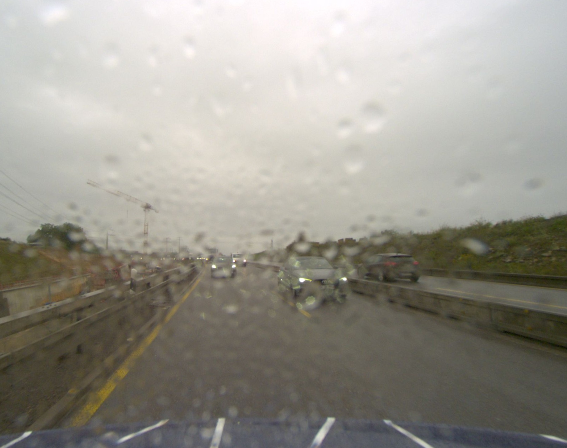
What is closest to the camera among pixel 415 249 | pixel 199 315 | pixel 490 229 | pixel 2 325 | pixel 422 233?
pixel 199 315

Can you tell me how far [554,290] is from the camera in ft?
47.1

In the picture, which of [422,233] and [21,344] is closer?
[21,344]

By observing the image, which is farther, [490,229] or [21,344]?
[490,229]

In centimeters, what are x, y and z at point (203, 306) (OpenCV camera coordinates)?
(-269, 266, 998)

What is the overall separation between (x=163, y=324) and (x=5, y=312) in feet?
206

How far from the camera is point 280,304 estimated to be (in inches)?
418

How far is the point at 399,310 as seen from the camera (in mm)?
9751

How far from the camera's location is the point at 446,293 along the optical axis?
13.6 meters

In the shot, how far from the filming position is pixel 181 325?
721 centimetres

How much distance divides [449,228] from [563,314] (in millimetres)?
29833

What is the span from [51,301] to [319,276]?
68.7m

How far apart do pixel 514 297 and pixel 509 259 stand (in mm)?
15306

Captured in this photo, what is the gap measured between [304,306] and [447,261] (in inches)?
985

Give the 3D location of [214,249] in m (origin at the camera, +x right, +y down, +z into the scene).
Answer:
(-16.28, 5.73, 70.66)

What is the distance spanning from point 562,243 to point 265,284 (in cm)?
1950

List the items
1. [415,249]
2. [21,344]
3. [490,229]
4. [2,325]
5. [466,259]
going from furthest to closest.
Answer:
[2,325] → [415,249] → [490,229] → [466,259] → [21,344]

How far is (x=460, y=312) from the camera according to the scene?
7.67 m

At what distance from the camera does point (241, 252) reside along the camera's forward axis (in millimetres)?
44478

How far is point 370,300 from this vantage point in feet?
38.1

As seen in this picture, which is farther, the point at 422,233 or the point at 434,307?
the point at 422,233

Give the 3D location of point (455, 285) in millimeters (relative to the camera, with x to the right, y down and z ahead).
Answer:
(7568, 2941, 16480)

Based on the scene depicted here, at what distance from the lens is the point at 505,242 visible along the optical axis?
1100 inches
